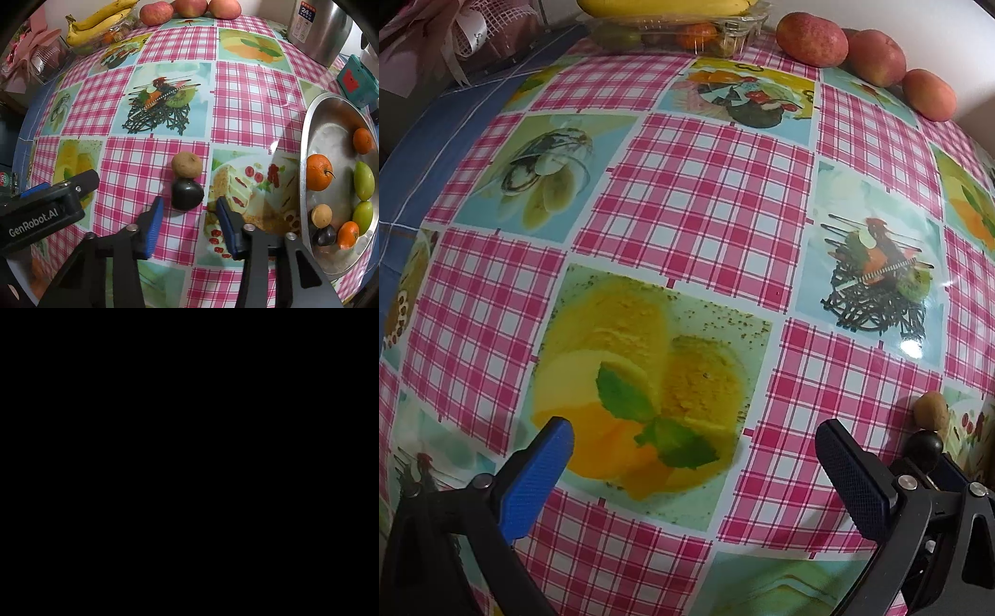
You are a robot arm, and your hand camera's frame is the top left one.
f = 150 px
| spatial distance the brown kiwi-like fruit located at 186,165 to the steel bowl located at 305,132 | 4.3in. |
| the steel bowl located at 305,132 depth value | 3.8in. |
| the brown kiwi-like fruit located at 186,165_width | 1.0in. |
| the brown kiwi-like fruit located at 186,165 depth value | 4.5in. |
